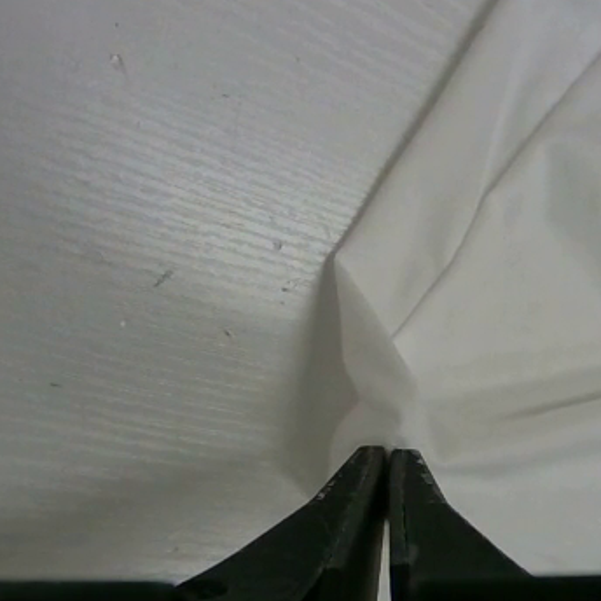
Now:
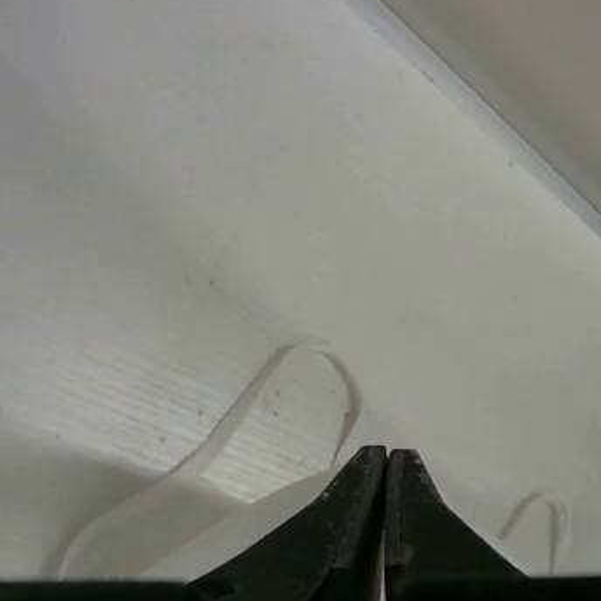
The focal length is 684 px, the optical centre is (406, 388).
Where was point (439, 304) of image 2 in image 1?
out of view
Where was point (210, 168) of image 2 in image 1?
out of view
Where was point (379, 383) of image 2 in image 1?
out of view
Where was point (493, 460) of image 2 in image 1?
out of view
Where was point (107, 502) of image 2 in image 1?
out of view
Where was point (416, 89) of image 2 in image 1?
out of view
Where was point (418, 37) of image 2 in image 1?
out of view
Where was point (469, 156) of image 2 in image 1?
out of view
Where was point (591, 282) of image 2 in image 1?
out of view
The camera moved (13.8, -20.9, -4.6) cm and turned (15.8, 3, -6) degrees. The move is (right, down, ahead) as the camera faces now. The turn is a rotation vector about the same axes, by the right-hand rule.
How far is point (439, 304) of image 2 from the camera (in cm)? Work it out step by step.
Same point in image 1: out of view, so can't triangulate
Depth ≈ 38.1 cm
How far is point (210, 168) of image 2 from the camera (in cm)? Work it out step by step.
Same point in image 1: out of view, so can't triangulate
Depth ≈ 30.3 cm
